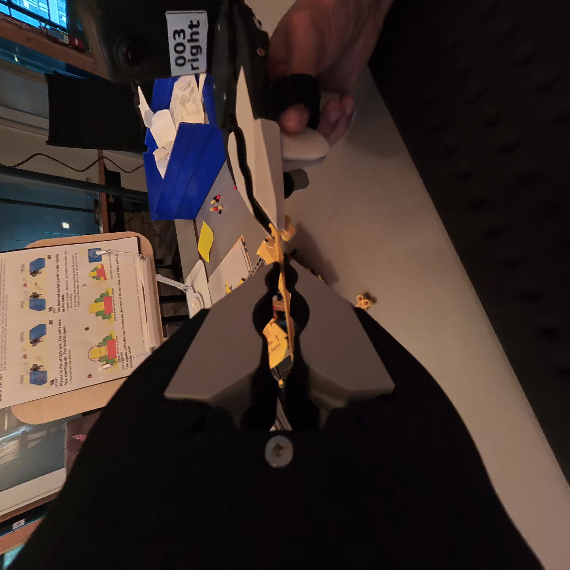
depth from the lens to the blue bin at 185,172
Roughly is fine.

48 centimetres

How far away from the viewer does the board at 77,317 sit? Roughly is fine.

45 centimetres

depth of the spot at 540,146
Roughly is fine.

13 centimetres

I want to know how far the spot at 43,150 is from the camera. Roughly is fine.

359 centimetres

